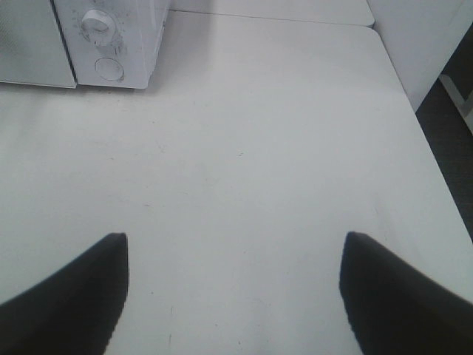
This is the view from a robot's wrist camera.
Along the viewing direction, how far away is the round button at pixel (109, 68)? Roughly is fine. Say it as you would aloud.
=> forty-eight centimetres
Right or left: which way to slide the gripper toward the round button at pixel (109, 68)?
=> left
